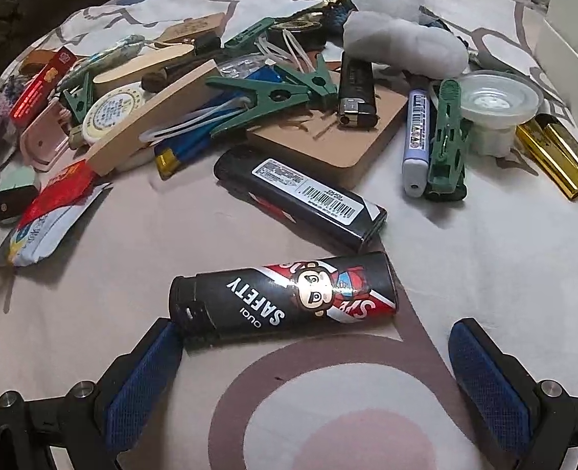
1. How far does the camera sit from pixel (136, 291)?
12.1 centimeters
2. What's the depth of pixel (347, 82) in this frame?
15.1 centimeters
3. Not the pixel distance, the real one: how far is pixel (433, 418) from pixel (347, 82)?
15.6 centimeters
4. Please tell me the depth of pixel (127, 132) as seen from the camera.
15.5 centimeters
5. How far does pixel (280, 2) sit from pixel (136, 291)?
34.5 centimeters
6. Say the depth of pixel (179, 270).
12.5 centimeters
7. in the picture how much farther away pixel (280, 2) is than pixel (184, 200)
14.8 centimeters
